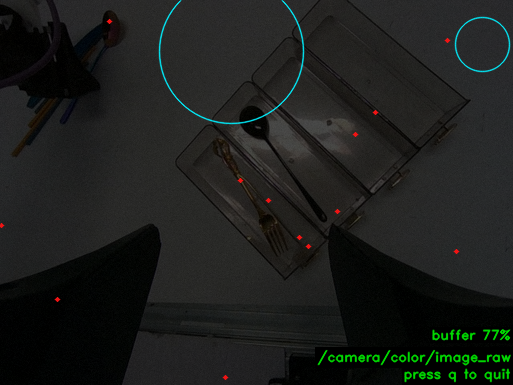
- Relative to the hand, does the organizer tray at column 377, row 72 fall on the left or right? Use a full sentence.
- From the hand's current position, the organizer tray at column 377, row 72 is to the right.
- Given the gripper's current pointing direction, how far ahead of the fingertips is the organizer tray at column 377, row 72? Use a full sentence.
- To be level with the organizer tray at column 377, row 72, the gripper must still advance 34.1cm.
